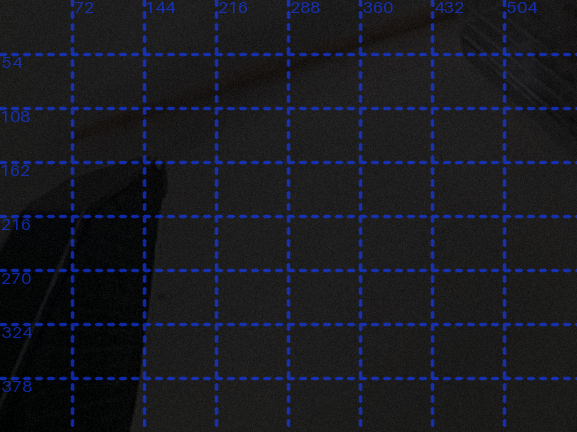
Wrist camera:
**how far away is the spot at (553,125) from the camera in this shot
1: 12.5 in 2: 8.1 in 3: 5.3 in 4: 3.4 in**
1: 12.5 in

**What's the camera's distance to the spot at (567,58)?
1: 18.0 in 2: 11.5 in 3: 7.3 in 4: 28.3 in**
2: 11.5 in

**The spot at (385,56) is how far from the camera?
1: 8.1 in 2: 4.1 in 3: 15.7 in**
3: 15.7 in

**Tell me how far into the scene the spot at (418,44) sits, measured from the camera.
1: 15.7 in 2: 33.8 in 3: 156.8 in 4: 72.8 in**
1: 15.7 in

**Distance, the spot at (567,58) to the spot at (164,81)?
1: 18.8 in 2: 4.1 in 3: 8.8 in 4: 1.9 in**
3: 8.8 in

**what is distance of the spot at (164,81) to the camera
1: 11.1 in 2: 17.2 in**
2: 17.2 in

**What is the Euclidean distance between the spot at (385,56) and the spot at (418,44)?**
0.7 in

